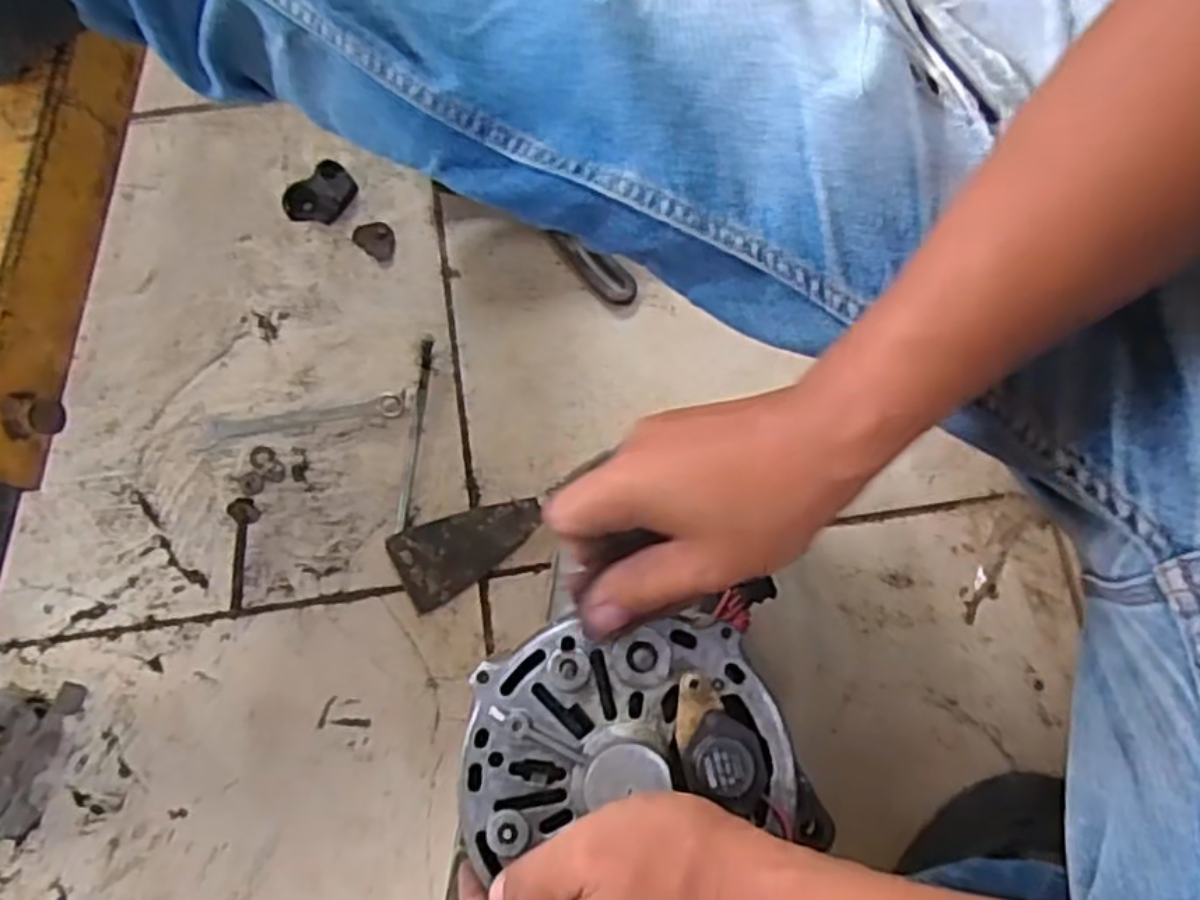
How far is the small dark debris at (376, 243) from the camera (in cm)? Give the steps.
Edge pixels: (352, 241), (396, 241)
Physical span parallel to the image plane ≈ 3.4 cm
Span in the image = 396 - 352 = 44 px
Focal length ≈ 860 px
Depth = focal length × physical span / span in the image = 860 × 3.4 / 44 = 66.5 cm
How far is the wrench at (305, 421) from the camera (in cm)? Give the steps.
Edge pixels: (203, 434), (408, 402)
Physical span parallel to the image plane ≈ 14.9 cm
Span in the image = √((408 - 203)² + (434 - 402)²) = 207 px
Depth = focal length × physical span / span in the image = 860 × 14.9 / 207 = 61.9 cm
